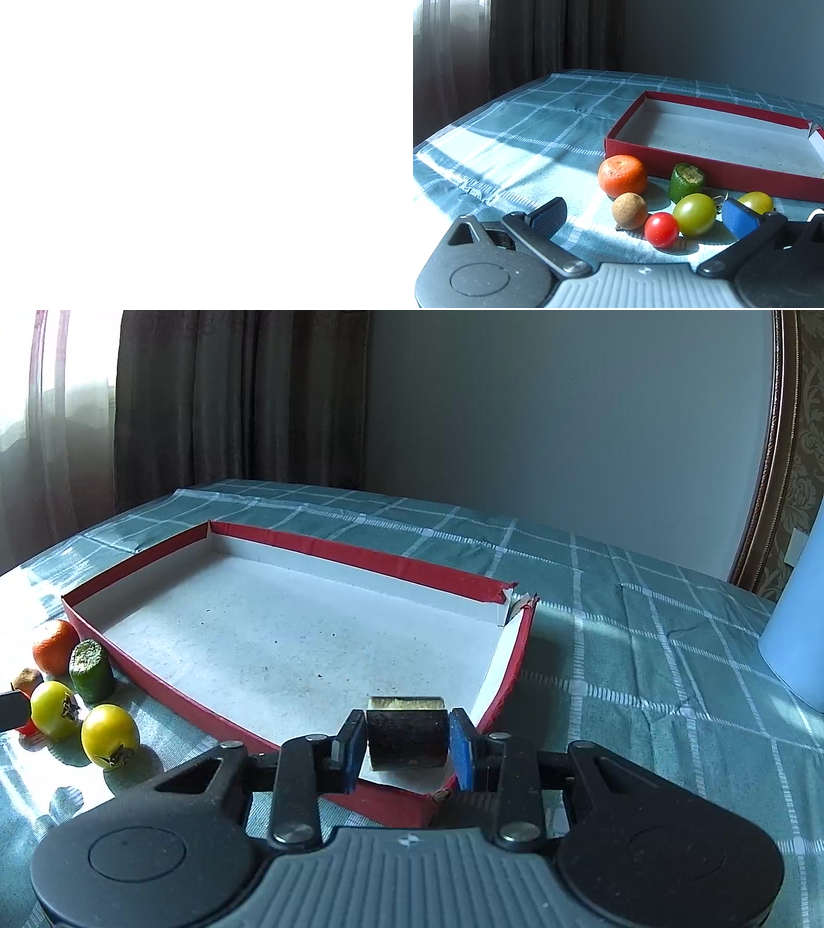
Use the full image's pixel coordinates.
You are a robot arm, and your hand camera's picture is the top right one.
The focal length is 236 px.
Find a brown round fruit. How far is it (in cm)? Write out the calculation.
Location: (629, 210)
Edges: (623, 193), (636, 229)
Apparent size = sqrt((636 - 623)^2 + (229 - 193)^2) = 38 px
Actual size: about 2.9 cm
Distance from the camera = focal length * actual size / apparent size = 236 * 2.9 / 38 = 18.0 cm
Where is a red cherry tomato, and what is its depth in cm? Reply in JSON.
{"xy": [662, 229], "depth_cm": 15.5}
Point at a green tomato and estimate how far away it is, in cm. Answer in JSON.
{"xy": [695, 213], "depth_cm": 16.6}
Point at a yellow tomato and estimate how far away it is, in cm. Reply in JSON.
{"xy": [757, 202], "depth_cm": 17.4}
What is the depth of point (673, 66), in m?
1.27
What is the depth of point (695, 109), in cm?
38.6
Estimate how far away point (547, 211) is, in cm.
10.9
